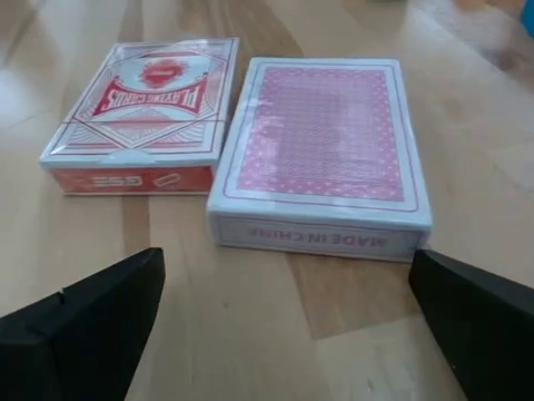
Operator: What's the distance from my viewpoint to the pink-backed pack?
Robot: The pink-backed pack sits 5 inches from the camera.
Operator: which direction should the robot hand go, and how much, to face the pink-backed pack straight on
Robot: The horizontal and vertical correction to target the pink-backed pack is 0 inches right and 1 inch up.
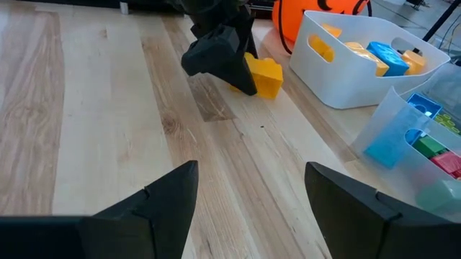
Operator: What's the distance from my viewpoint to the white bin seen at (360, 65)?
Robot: The white bin sits 11 inches from the camera.
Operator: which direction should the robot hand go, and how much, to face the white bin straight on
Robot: The horizontal and vertical correction to target the white bin is 6 inches right and 1 inch up.
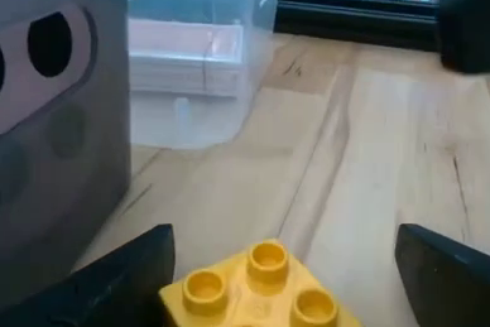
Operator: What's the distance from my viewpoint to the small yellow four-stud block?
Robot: The small yellow four-stud block sits 3 inches from the camera.
